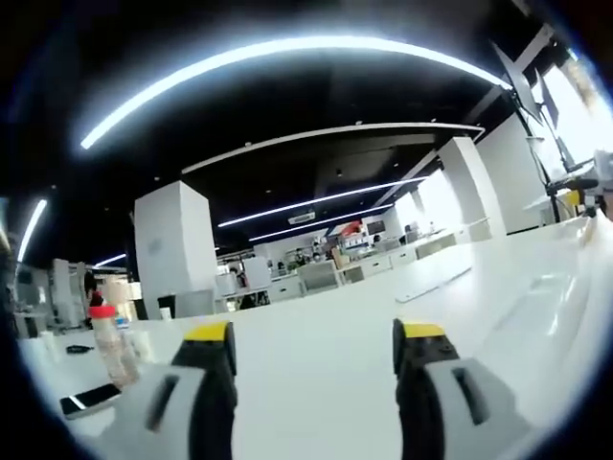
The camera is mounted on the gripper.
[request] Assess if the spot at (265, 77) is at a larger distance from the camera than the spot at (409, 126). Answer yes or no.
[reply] no
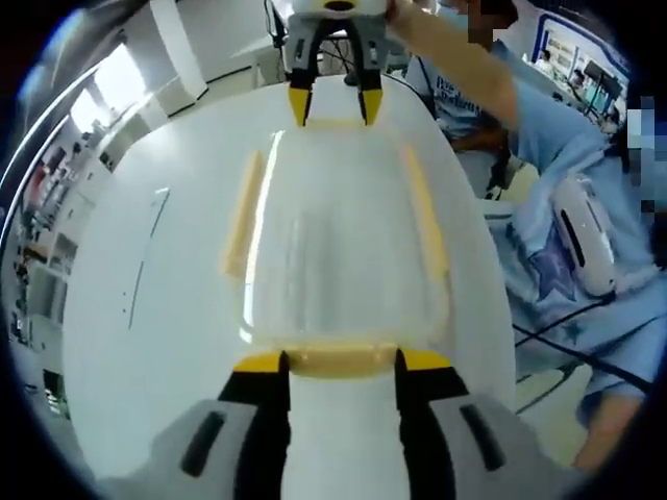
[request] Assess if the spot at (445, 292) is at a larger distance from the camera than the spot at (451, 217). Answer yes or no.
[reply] no
